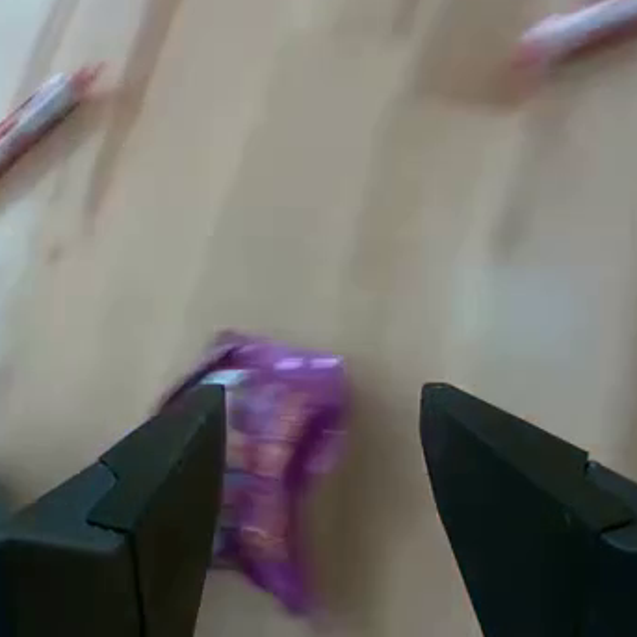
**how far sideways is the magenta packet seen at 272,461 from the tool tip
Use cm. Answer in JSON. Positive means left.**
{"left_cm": 1.2}

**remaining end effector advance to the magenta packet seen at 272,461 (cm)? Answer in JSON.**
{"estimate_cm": 4.4}

